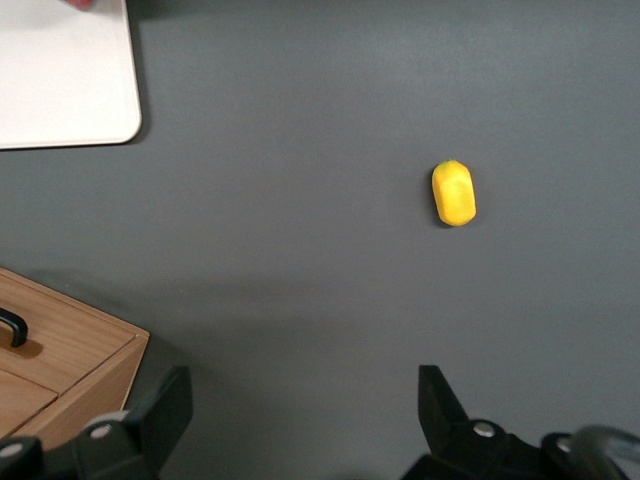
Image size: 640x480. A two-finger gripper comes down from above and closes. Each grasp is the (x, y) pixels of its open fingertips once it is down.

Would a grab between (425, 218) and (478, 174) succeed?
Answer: Yes

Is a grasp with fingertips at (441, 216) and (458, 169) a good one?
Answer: No

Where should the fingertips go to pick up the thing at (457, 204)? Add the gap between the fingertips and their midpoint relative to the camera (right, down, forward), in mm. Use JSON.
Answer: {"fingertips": [[425, 199], [474, 187]], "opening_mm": 63, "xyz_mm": [160, -60, 492]}

